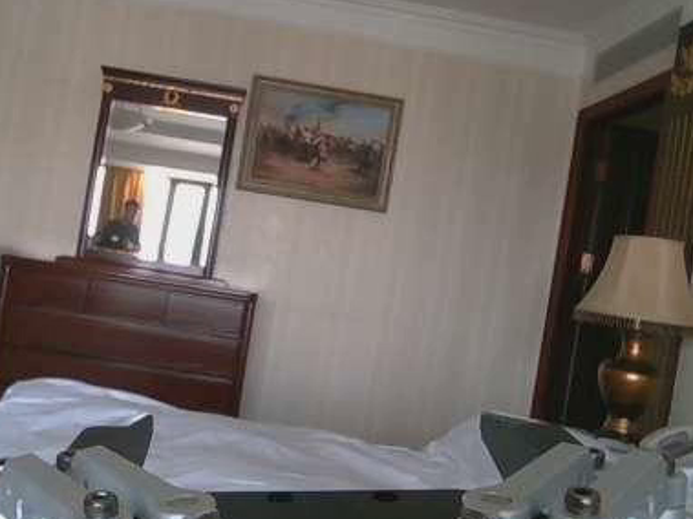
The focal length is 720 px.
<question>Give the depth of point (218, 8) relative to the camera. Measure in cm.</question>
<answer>358.7cm</answer>
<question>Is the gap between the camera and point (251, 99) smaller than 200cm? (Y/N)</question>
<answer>N</answer>
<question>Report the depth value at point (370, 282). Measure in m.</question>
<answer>3.702m</answer>
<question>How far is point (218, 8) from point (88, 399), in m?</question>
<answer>2.568m</answer>
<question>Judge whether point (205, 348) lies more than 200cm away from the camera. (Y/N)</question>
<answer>Y</answer>
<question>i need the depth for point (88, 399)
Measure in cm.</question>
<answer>156.4cm</answer>
